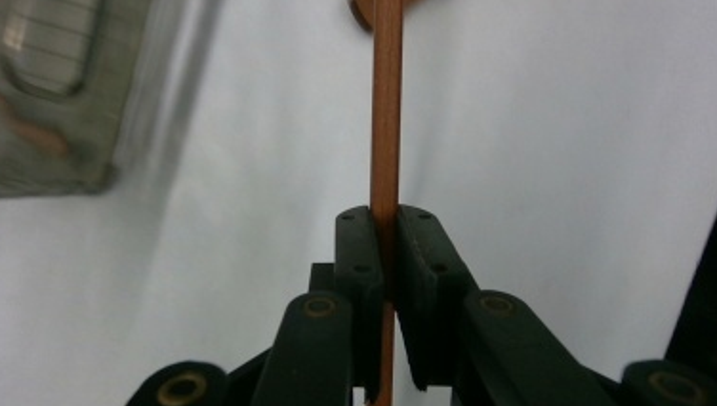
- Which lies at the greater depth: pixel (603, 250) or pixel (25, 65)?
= pixel (603, 250)
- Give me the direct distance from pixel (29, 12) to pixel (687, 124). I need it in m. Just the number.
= 0.252
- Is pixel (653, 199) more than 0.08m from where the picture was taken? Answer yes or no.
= yes
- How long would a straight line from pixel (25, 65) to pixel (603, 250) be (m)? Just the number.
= 0.222
